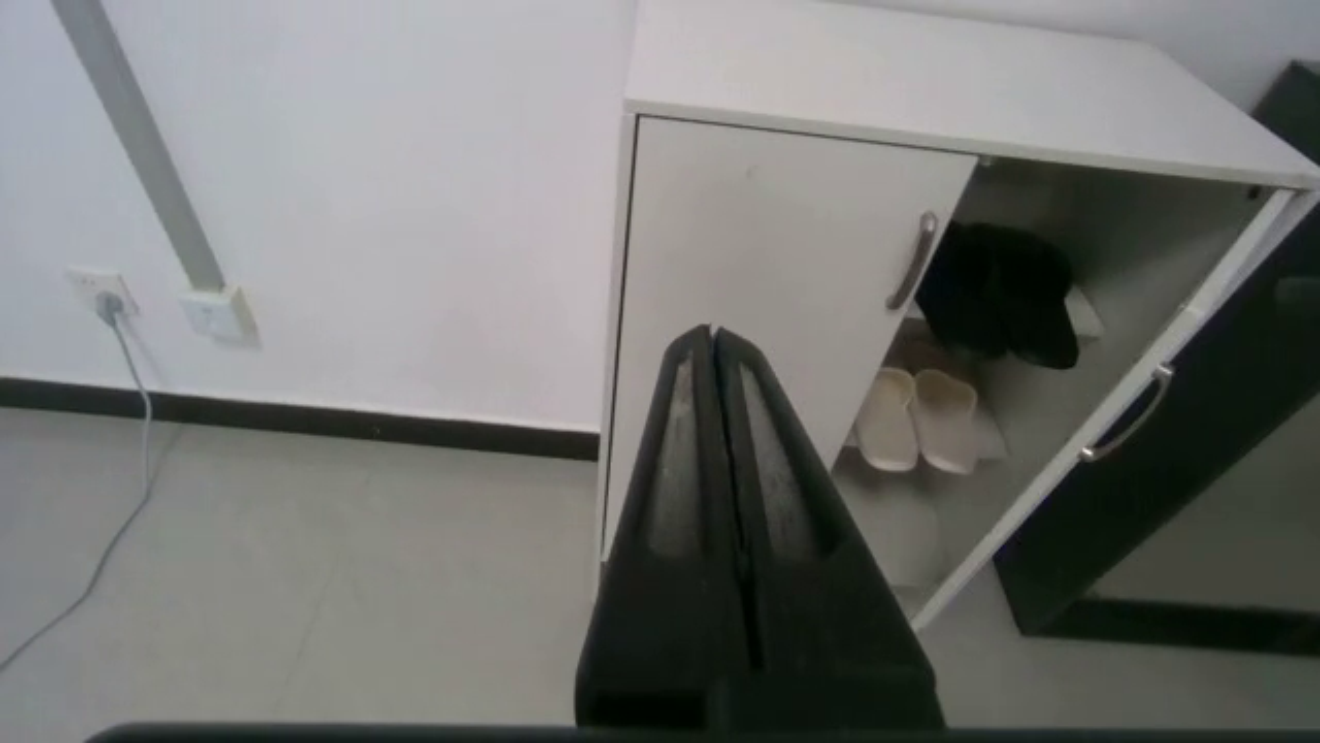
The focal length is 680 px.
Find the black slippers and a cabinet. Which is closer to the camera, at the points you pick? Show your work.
Black slippers: pixel (999, 289), depth ≈ 55.0 cm
Cabinet: pixel (908, 83), depth ≈ 41.5 cm
Depths: 41.5 < 55.0
Closer to the camera: cabinet
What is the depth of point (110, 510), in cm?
84.3
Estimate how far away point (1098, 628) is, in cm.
84.5
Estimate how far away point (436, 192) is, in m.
0.667
